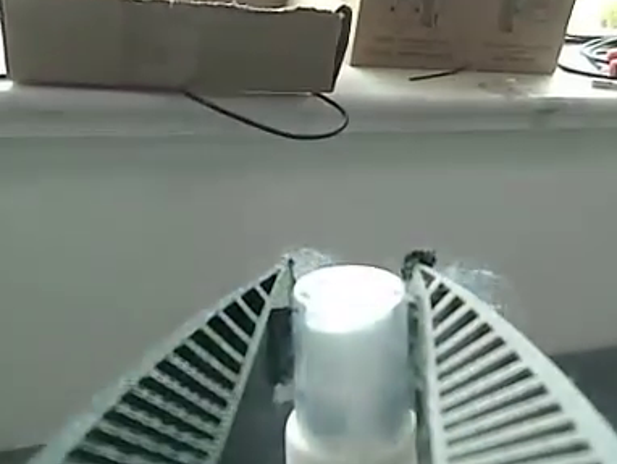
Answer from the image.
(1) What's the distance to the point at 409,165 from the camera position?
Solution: 54.5 cm
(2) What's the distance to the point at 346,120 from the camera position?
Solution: 43.8 cm
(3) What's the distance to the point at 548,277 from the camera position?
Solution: 65.1 cm
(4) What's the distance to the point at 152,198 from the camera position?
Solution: 47.9 cm
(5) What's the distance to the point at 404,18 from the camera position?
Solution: 50.2 cm
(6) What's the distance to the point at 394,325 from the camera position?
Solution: 12.7 cm
